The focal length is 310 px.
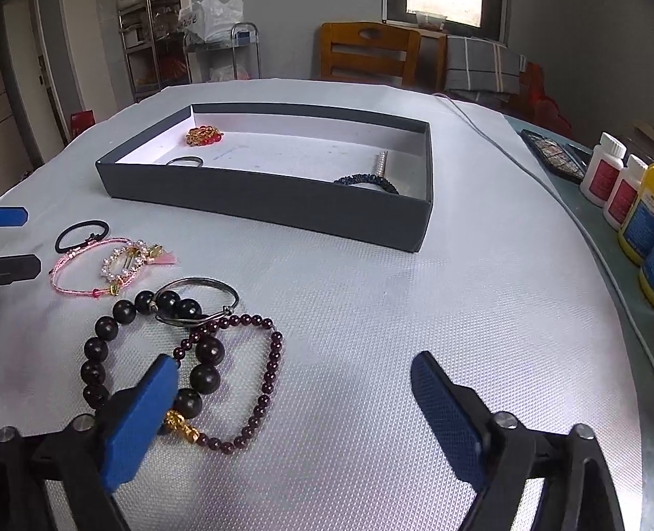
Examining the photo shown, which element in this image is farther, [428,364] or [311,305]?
[311,305]

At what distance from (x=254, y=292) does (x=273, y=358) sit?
5.1cm

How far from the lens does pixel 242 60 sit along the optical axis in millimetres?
1105

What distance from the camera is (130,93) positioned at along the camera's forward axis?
1.96 m

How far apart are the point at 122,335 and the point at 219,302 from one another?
62 mm

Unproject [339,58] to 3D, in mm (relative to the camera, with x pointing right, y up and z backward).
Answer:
(76, 859, -1098)

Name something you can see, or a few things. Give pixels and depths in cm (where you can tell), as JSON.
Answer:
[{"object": "cable", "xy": [499, 147]}, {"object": "dark shallow box", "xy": [275, 200], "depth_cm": 20.8}, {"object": "small dark-red bead bracelet", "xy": [265, 383]}, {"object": "big black bead bracelet", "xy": [102, 348]}, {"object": "dark palette", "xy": [555, 154]}]

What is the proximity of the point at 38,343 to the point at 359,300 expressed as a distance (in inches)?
8.34

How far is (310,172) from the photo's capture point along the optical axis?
0.908 feet

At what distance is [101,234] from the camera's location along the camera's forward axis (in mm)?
208

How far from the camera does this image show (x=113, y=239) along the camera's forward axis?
20.6 centimetres

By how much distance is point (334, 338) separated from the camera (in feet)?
0.52

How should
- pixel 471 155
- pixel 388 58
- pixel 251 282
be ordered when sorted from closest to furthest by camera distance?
pixel 251 282
pixel 471 155
pixel 388 58

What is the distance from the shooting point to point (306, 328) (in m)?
0.16

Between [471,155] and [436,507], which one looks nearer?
[436,507]

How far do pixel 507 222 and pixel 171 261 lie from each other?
0.893ft

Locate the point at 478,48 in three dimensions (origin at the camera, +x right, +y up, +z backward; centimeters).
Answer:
(58.3, 79.3, -84.8)

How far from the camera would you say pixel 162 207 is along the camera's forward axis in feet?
0.79
